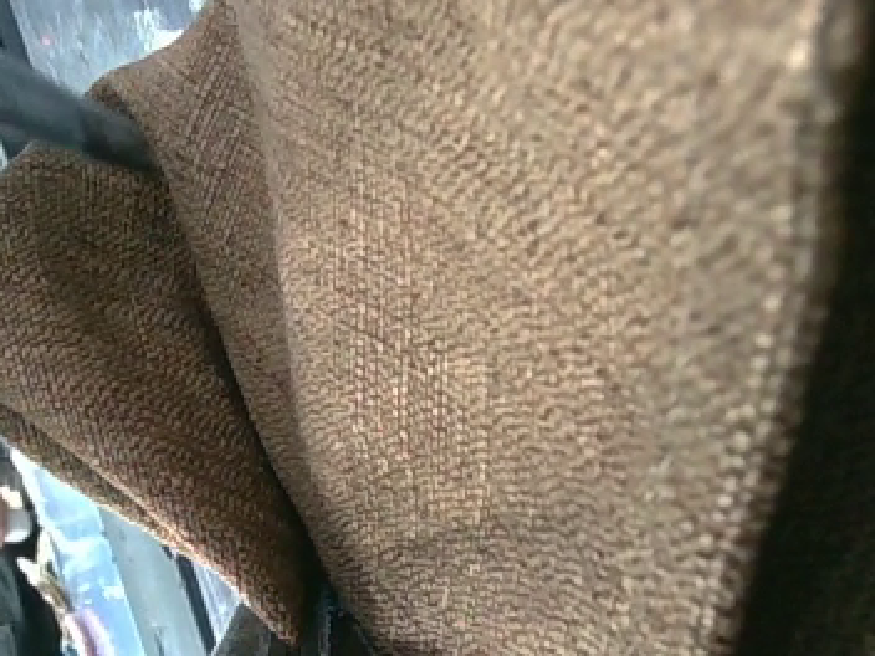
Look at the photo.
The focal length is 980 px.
Is the cloth @ (602,282) to the gripper's left or to its right?
=> right
Give me the depth of the cloth @ (602,282). I need it in cm.
=> 6.6
